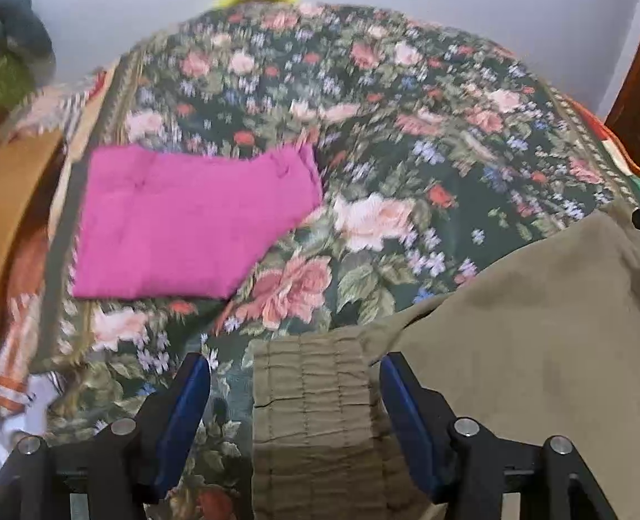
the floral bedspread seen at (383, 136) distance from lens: 29.5 cm
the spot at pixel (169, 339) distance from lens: 25.3 cm
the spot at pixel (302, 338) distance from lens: 15.0 cm
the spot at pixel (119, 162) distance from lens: 31.2 cm
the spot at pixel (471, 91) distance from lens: 43.4 cm
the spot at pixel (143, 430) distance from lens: 6.8 cm
